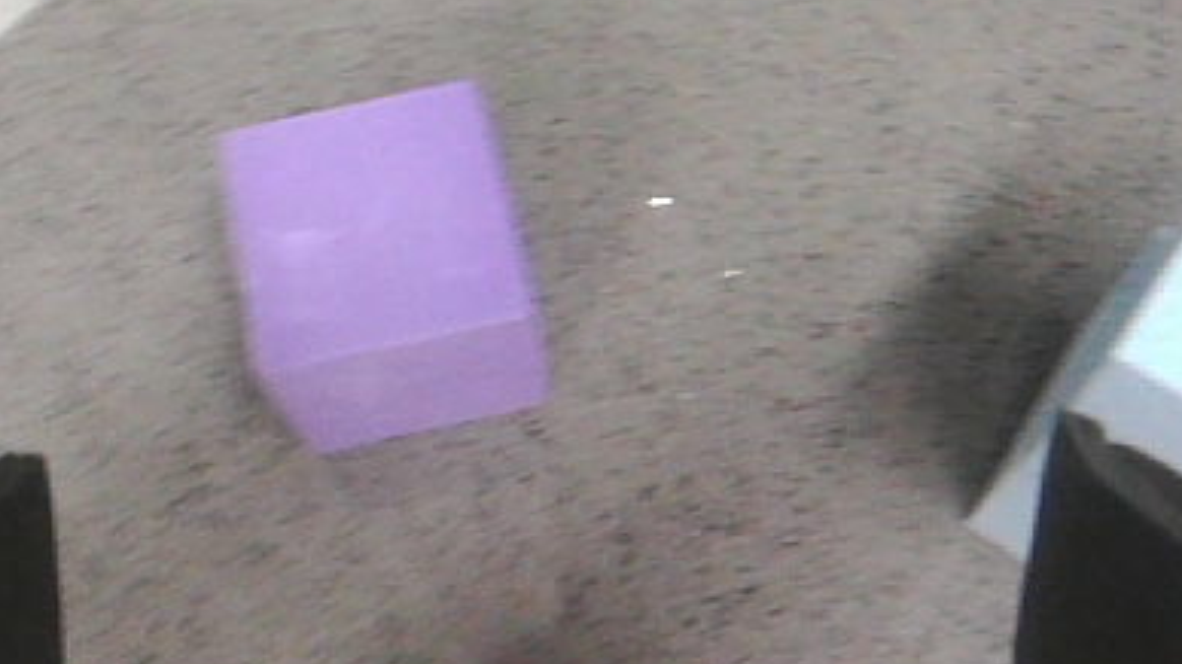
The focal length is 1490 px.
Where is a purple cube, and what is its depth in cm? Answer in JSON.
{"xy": [379, 251], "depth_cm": 31.5}
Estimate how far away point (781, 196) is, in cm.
38.3
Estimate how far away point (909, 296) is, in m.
0.37
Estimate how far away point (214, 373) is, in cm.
36.9
